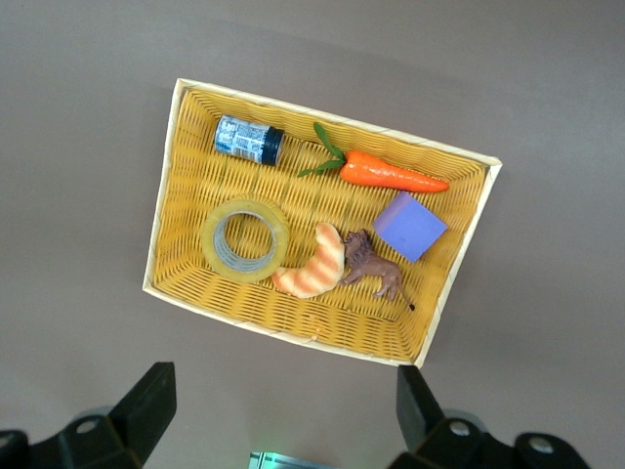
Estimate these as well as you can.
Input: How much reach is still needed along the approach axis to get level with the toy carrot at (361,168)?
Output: Around 322 mm
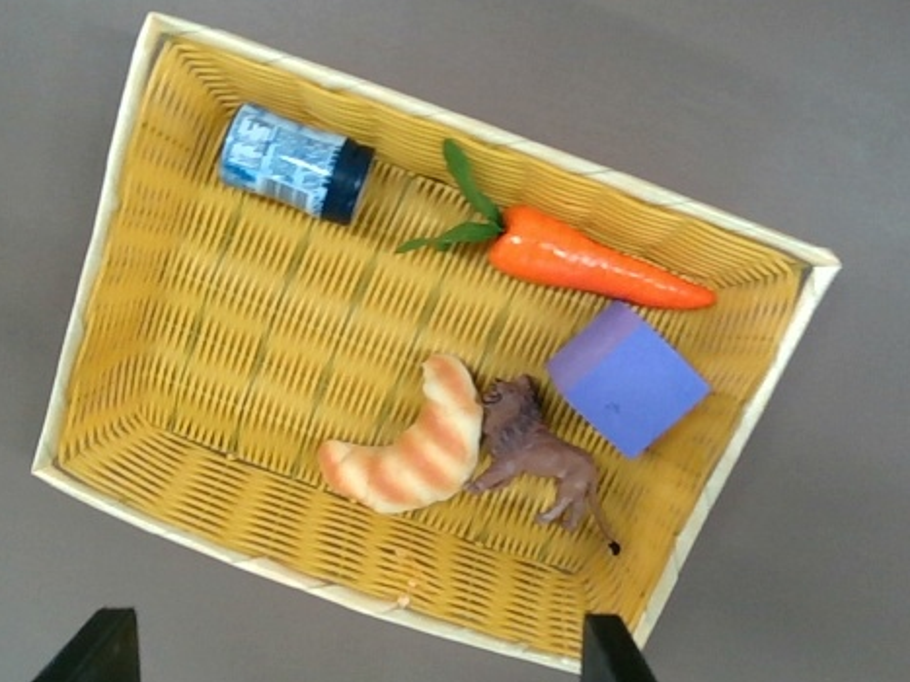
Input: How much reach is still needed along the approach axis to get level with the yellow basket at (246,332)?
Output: Around 330 mm
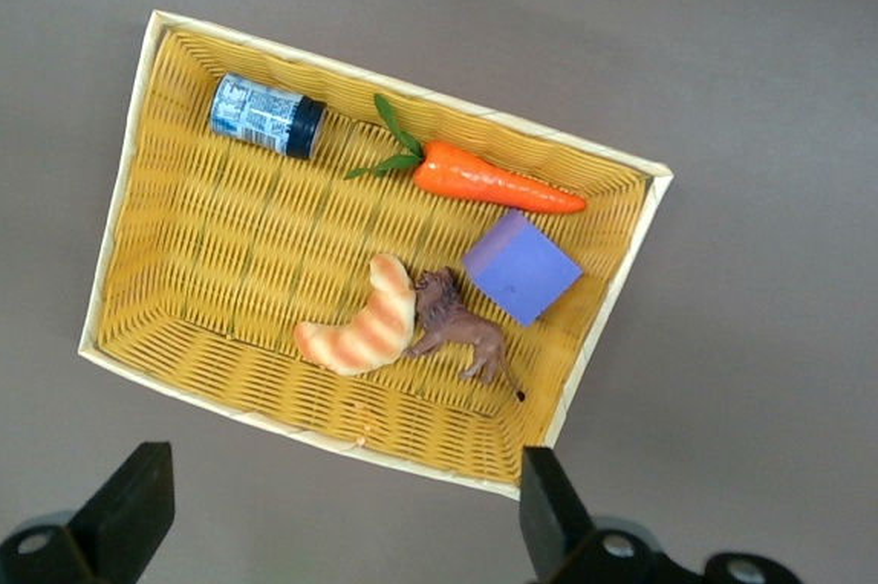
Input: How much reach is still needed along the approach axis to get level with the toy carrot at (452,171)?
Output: Around 301 mm
